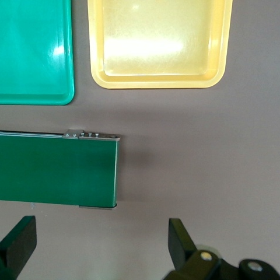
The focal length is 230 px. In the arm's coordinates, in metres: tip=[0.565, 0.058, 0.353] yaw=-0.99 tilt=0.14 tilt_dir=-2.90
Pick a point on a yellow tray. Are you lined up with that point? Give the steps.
Yellow tray: pixel (161, 44)
Spot straight below the gripper: (119, 128)
Gap right in the image: about 0.087 m
Gap up in the image: about 0.176 m
Image right, in the arm's axes = (cos(yaw), sin(yaw)) = (cos(-0.99), sin(-0.99)) = (0.549, -0.836)
Image up, in the arm's axes = (-sin(yaw), cos(yaw)) = (0.836, 0.549)
Move = gap right * image right + gap up * image up = 0.087 * (0.549, -0.836) + 0.176 * (0.836, 0.549) = (0.195, 0.024) m
Target = tip + move = (0.565, 0.058) + (0.195, 0.024) = (0.760, 0.082) m
Length of the move = sqrt(0.195^2 + 0.024^2) = 0.196 m
Lined up (within 0.02 m)? 0.196 >= 0.02, so no
